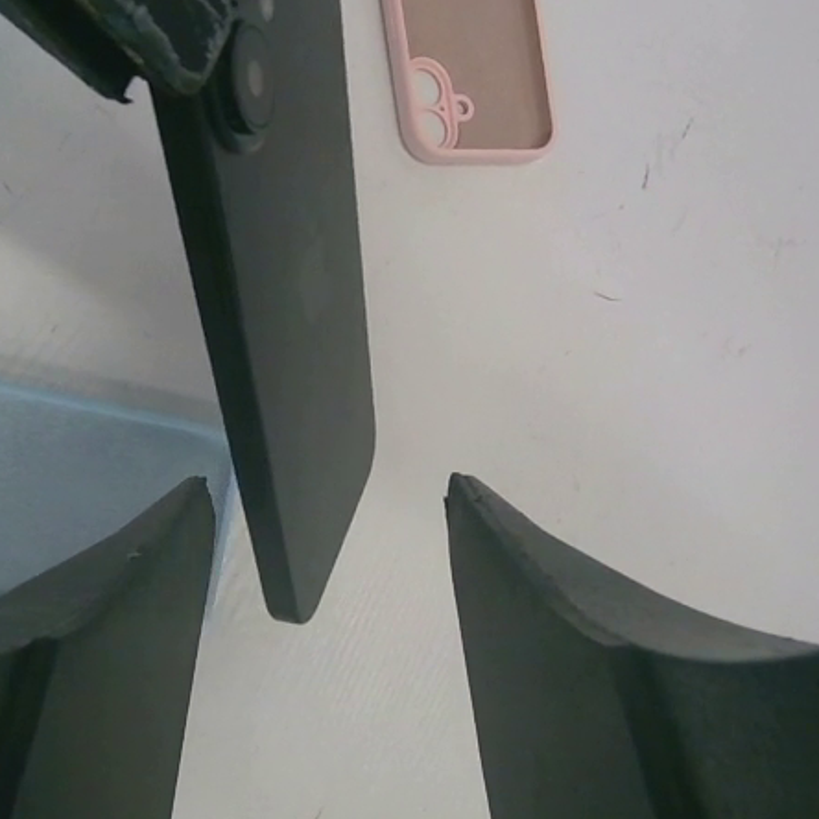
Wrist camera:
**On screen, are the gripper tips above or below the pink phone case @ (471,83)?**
below

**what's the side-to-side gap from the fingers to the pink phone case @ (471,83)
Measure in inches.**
2.4 inches right

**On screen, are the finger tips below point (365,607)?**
no

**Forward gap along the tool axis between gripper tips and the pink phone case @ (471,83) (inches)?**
8.8 inches

